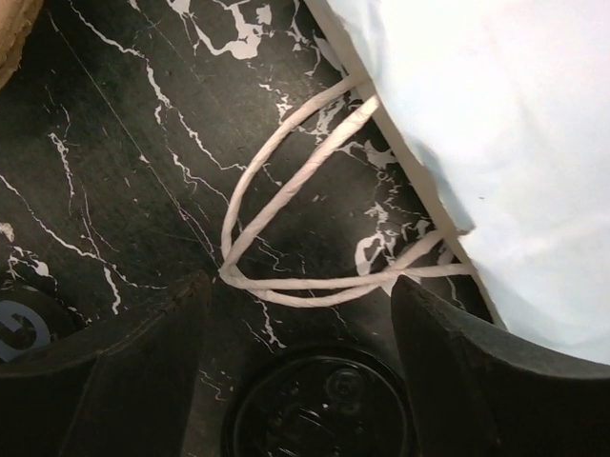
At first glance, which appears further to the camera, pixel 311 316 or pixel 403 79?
pixel 311 316

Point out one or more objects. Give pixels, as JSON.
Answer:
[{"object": "bag handles", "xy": [294, 185]}]

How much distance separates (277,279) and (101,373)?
11.9 centimetres

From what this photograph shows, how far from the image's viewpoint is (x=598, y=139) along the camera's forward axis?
0.120 m

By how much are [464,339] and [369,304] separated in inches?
4.35

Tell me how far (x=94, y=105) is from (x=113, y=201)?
0.135ft

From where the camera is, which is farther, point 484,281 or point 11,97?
point 11,97

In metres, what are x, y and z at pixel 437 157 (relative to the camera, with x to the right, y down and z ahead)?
(0.041, -0.022, 0.127)

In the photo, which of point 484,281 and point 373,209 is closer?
point 484,281

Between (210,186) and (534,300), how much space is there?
0.441ft

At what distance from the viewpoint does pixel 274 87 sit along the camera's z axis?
0.577 ft

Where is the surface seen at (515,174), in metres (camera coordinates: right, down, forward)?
(0.065, -0.017, 0.126)

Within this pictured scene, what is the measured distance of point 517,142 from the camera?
0.123 meters

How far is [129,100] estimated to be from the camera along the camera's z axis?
0.174 m

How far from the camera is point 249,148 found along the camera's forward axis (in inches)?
7.08

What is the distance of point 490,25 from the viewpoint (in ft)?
0.376

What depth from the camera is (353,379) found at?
0.192m

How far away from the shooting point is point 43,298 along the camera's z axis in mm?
173
